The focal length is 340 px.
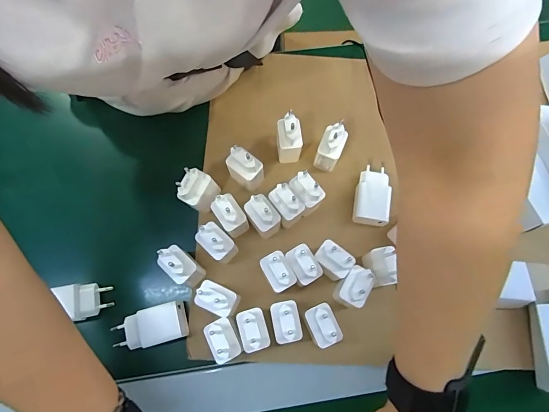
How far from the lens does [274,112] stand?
0.45 m

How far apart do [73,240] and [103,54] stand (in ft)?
0.81

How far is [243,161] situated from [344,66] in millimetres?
225

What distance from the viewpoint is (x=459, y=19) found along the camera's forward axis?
0.484 feet

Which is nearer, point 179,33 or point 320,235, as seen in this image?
point 179,33

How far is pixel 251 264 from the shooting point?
0.41m

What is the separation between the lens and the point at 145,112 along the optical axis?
1.371 feet

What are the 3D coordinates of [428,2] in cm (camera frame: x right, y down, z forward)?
(6.6, -8.8, 14.8)

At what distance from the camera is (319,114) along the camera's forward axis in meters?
0.46

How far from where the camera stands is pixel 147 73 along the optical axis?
262mm

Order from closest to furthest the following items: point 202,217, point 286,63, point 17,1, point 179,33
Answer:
point 17,1, point 179,33, point 202,217, point 286,63

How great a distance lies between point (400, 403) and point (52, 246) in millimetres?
376

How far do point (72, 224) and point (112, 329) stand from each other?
13.0 cm

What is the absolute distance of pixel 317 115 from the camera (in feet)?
1.51

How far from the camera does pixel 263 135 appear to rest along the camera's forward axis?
45.0 centimetres

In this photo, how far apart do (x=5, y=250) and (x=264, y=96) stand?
33.1cm

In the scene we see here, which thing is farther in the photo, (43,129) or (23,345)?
(43,129)

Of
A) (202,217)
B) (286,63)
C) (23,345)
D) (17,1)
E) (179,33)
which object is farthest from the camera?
(286,63)

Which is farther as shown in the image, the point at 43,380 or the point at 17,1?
the point at 43,380

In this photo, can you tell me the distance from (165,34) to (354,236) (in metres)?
0.30

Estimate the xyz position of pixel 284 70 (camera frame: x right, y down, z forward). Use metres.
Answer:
(0.015, -0.191, 0.484)

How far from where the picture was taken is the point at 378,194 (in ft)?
1.34

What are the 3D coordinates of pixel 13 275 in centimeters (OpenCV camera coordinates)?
(-20.4, 5.4, 26.6)
